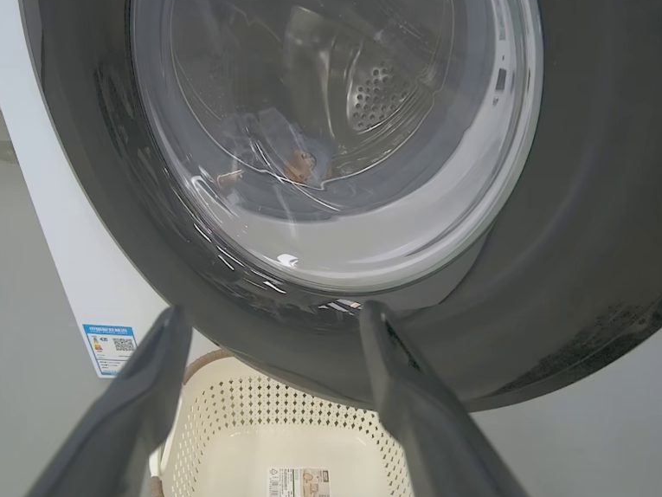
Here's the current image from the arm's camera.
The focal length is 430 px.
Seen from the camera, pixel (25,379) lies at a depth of 58.3cm.
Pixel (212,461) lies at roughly 53.1cm from the camera.
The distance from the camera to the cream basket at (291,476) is 52.7cm.
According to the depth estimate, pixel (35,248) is 78.9cm from the camera.
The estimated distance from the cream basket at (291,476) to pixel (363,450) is 10.0cm.
